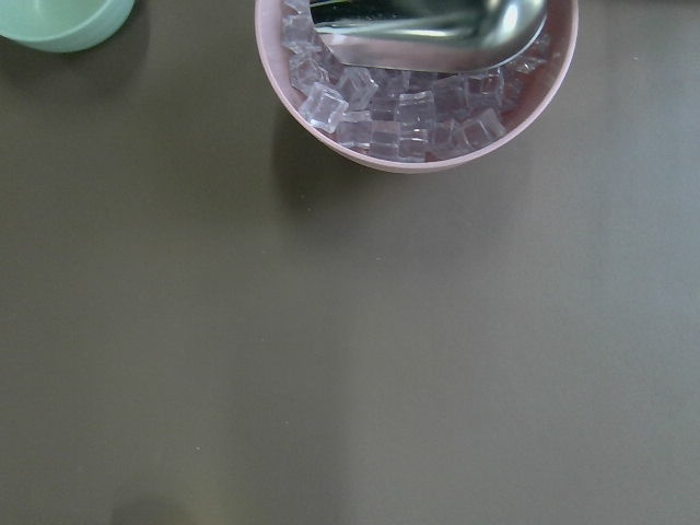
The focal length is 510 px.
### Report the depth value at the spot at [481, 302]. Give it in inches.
approximately 15.2 in

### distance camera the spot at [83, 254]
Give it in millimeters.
approximately 406 mm

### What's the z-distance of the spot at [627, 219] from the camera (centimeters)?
approximately 38.7 cm

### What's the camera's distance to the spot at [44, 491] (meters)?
approximately 0.388 m

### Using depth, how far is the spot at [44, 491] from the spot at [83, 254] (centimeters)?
approximately 18.6 cm

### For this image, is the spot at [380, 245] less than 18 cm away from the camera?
no

